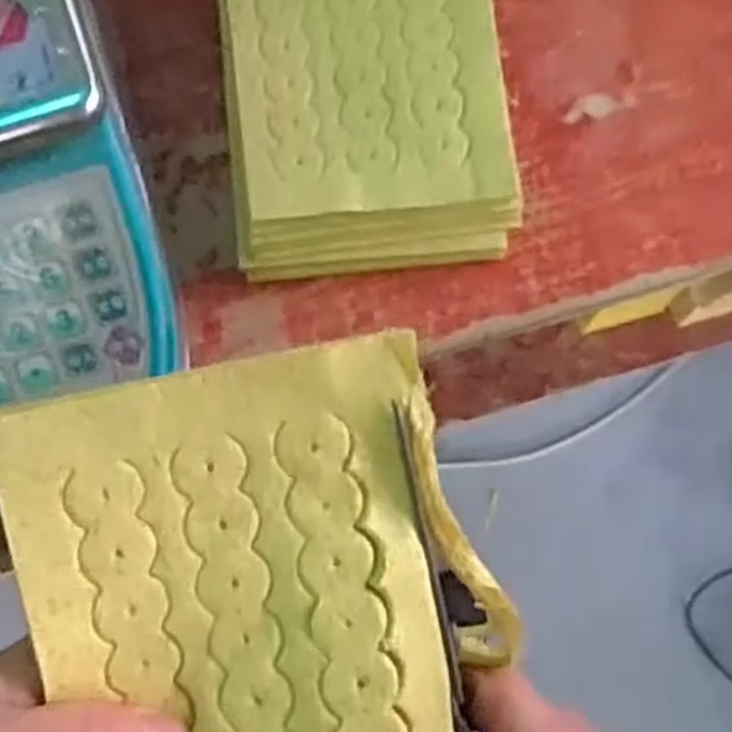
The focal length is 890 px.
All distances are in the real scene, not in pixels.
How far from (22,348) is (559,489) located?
1.02 m

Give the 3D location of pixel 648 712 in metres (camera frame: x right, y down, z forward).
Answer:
(0.380, 0.469, 1.216)

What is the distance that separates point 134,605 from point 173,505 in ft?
0.10

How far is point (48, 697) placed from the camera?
24.9cm

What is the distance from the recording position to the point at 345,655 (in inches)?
10.37

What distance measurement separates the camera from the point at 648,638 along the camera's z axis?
4.059ft

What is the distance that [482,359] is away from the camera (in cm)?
91.6

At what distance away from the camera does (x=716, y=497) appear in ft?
4.13

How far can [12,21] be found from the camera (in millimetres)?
310

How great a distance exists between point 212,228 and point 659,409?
99.0cm

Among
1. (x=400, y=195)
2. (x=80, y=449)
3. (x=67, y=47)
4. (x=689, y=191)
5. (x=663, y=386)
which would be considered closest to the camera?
(x=80, y=449)

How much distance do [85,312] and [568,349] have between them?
2.213 ft

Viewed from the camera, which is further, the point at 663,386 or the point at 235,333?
the point at 663,386

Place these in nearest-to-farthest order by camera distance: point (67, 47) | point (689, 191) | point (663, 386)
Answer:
point (67, 47)
point (689, 191)
point (663, 386)

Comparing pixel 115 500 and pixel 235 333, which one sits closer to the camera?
pixel 115 500

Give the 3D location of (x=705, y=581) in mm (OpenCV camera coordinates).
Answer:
(467, 298, 1248)

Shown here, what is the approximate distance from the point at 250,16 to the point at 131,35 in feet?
0.22

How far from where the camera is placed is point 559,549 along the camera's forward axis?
126.0 cm

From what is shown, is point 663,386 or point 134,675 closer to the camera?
point 134,675

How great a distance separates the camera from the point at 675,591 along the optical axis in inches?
49.07

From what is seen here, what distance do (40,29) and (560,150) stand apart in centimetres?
23.5

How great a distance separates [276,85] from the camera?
383 mm

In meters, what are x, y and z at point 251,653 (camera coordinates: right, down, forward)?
(-0.035, 0.087, 0.267)
